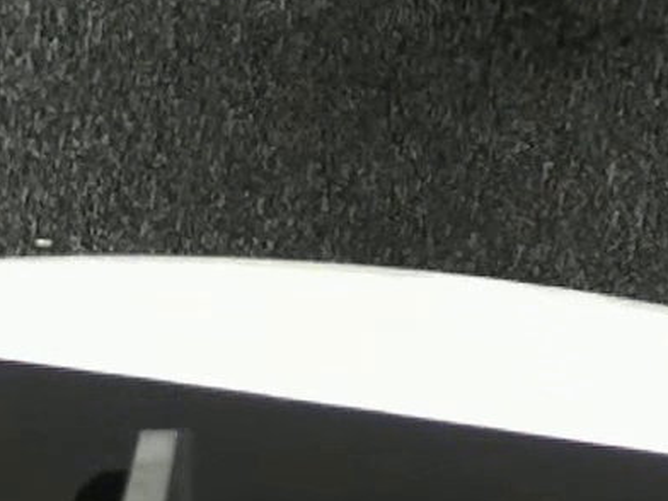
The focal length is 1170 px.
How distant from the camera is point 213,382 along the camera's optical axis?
216 millimetres

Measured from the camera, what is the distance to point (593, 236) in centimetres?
93.1

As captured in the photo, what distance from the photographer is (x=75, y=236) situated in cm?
95.7

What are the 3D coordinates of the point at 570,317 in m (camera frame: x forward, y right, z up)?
(0.213, 0.042, -0.012)

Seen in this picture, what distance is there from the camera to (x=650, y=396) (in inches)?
8.32

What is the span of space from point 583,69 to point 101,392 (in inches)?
30.08

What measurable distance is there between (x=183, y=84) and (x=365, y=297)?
0.753 metres

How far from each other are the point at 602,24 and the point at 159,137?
1.171 ft

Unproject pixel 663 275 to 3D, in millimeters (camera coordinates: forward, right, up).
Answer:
(930, 257, -21)

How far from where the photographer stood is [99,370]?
0.217 m

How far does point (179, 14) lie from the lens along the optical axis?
0.940 meters

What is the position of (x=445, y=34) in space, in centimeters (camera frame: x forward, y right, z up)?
(92.8, 8.6, 16.6)

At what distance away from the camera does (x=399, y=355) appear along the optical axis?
8.42 inches

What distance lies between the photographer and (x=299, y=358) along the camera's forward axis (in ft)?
0.706

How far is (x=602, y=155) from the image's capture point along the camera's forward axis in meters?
0.927
